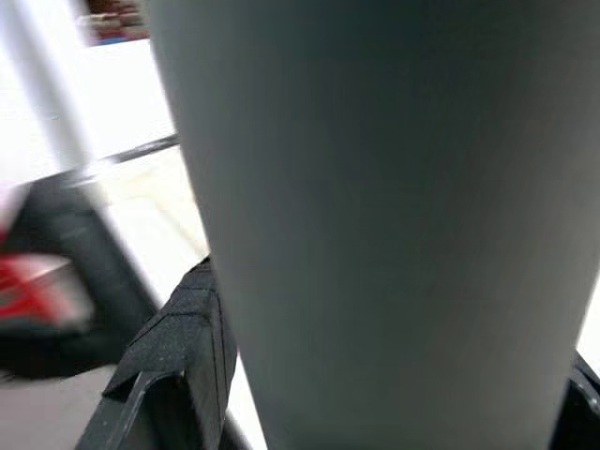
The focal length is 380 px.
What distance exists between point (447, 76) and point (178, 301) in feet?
0.204

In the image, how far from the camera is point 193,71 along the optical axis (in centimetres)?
4.4

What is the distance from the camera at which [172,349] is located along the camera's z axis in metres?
0.065

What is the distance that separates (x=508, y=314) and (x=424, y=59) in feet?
0.114

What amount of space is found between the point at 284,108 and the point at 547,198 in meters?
0.032

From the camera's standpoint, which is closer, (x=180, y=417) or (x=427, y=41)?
(x=427, y=41)

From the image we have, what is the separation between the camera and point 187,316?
7.1 centimetres

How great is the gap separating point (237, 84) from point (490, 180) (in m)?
0.030

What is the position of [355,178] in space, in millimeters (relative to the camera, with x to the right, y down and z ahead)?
(6, -5, 42)

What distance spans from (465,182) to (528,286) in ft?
0.060

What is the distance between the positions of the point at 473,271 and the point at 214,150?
1.39 inches

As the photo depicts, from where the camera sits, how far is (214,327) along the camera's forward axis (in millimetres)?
72

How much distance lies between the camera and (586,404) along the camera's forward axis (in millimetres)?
61

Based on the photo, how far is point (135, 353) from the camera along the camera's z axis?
2.56 inches

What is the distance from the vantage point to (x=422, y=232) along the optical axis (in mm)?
44

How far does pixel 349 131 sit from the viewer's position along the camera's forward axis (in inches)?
1.59

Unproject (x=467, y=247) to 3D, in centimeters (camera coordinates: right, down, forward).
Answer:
(2.0, 0.3, 4.5)

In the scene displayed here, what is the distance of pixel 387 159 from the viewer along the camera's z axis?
41mm

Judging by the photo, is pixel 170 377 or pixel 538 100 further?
pixel 170 377

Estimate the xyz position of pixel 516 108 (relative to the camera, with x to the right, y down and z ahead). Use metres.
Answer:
(0.022, -0.012, 0.040)
